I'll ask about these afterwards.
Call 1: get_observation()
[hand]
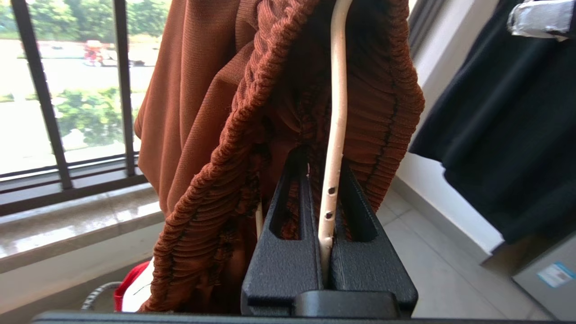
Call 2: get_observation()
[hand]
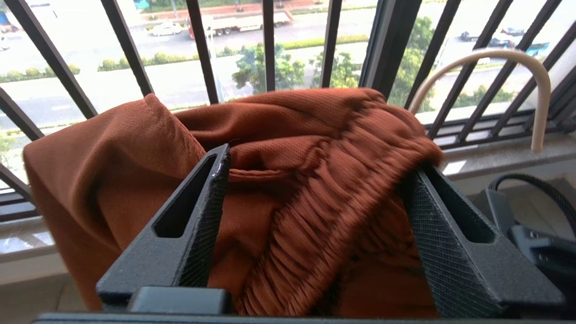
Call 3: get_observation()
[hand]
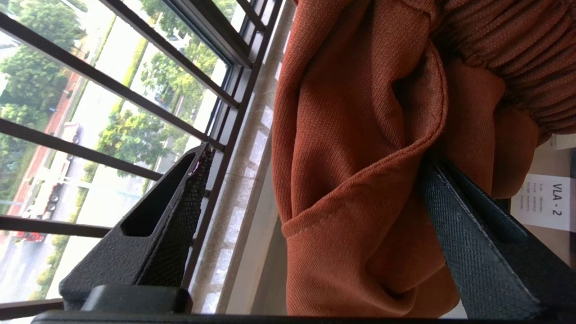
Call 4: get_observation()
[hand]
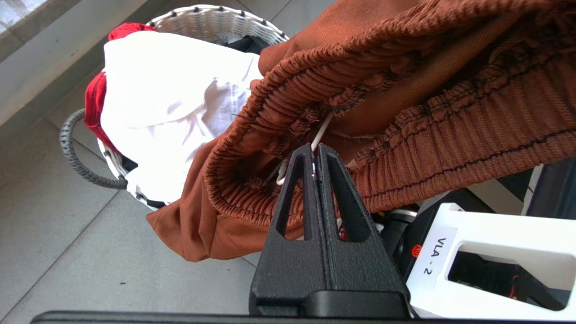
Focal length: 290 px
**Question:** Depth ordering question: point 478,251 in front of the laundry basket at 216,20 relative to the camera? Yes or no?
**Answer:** Yes.

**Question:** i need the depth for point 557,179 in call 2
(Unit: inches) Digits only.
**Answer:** 44.2

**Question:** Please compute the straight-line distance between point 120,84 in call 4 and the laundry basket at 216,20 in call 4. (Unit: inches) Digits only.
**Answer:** 8.0

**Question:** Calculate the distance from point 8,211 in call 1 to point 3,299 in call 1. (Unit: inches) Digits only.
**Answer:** 8.4

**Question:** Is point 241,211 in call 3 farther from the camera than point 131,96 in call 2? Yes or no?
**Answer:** Yes.

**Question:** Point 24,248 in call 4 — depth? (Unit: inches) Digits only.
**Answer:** 26.9

